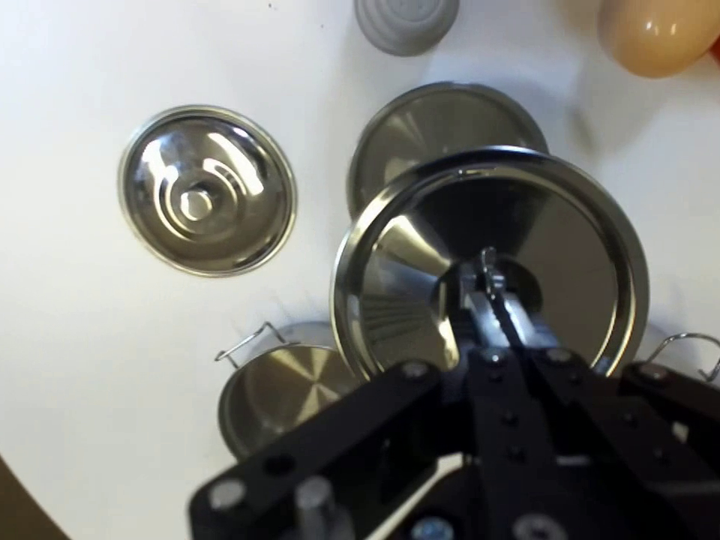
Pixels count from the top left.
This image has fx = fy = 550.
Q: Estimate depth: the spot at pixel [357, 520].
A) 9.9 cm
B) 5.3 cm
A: A
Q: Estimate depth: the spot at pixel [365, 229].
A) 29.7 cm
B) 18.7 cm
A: B
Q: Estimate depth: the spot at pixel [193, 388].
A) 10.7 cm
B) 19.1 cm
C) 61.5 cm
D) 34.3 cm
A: D
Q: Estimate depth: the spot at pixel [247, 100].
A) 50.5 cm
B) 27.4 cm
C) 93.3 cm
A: B
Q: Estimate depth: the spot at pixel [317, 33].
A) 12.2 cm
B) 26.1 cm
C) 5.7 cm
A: B
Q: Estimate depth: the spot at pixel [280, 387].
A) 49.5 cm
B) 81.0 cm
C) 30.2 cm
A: C
